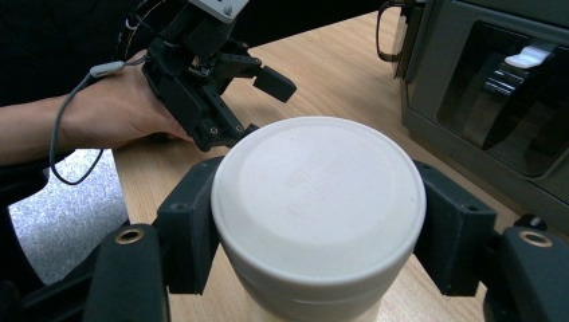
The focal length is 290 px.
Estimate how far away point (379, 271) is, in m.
0.07
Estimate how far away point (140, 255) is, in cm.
6.1
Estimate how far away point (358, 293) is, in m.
0.07
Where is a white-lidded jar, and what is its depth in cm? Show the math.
Position in the image: (318, 191)
Edge pixels: (215, 219), (423, 219)
Size in the image = 423 - 215 = 208 px
Actual size ≈ 5.3 cm
Depth = focal length * actual size / size in the image = 290 * 5.3 / 208 = 7.4 cm
